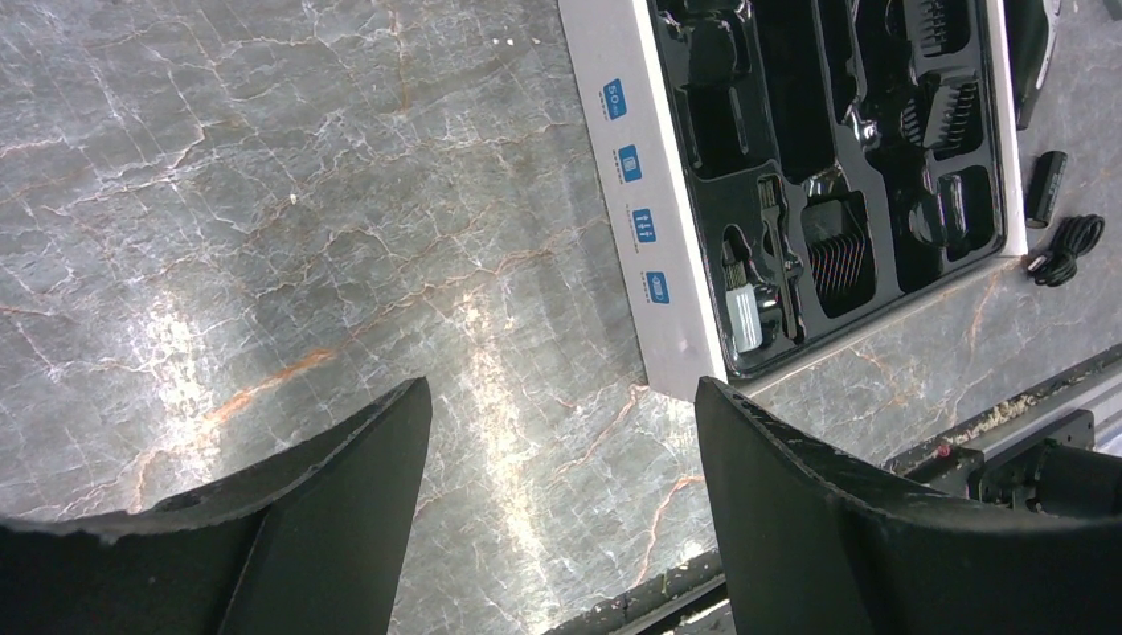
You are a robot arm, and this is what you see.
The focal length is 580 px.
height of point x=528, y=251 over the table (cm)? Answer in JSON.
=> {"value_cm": 0.0}
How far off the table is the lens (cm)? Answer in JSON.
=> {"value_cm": 25.5}
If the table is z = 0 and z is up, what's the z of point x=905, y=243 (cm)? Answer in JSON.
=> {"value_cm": 5.0}
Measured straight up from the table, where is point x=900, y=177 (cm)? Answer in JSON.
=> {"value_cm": 4.6}
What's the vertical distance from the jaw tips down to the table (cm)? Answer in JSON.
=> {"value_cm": 12.4}
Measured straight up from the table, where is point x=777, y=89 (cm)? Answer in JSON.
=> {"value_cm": 3.0}
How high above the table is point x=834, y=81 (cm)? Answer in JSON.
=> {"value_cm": 4.9}
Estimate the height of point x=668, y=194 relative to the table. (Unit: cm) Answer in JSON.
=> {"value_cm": 5.8}
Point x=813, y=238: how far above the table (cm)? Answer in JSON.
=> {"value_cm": 4.8}
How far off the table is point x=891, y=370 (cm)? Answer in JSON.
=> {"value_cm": 0.0}
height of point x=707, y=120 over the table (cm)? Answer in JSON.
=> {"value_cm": 2.1}
